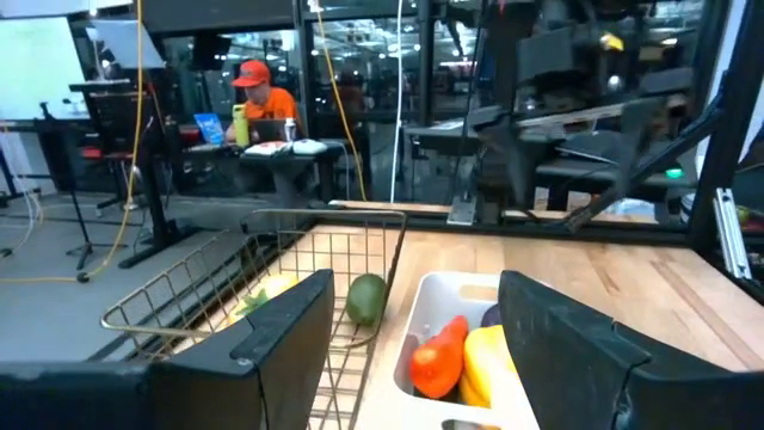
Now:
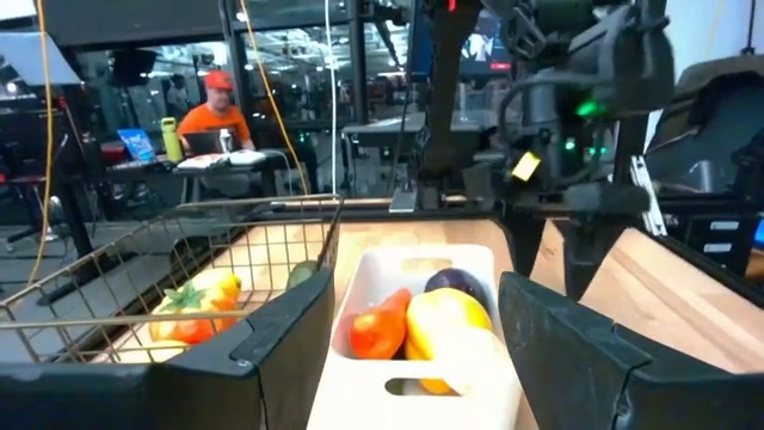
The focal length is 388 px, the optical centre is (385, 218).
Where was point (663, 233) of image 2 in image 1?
[746, 276]
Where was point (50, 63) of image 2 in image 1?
[143, 51]
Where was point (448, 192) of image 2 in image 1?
[508, 209]
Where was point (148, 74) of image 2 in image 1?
[222, 57]
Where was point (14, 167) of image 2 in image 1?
[108, 144]
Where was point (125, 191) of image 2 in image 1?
[194, 166]
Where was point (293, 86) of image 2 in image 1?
[354, 73]
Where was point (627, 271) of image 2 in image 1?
[699, 317]
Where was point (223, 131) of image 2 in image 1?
[288, 121]
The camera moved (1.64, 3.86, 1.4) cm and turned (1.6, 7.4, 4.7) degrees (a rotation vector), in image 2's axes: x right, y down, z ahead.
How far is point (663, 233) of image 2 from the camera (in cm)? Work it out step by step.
Match in image 1: (746, 276)
Lens distortion: small
Without the rotation = (746, 276) rotated by (-1.6, -7.4, -4.7) degrees = (667, 256)
Disparity in y = 256 − 233 = 23 px
Pixels from centre = 256 − 218 = 38 px
Depth = (focal length × move down − pixels from centre × move ahead) ÷ disparity = (388 × 3.86 − 38 × 1.4) ÷ 23 = (1497.68 − 53.2) ÷ 23 = 1444.48 ÷ 23 = 62.8 cm
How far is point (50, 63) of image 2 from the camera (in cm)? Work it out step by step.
Match in image 1: (143, 51)
Lens distortion: small
Without the rotation = (143, 51) rotated by (-1.6, -7.4, -4.7) degrees = (56, 72)
Disparity in y = 72 − 63 = 9 px, too small to triangulate
Estimated depth ≈ 247.3 cm
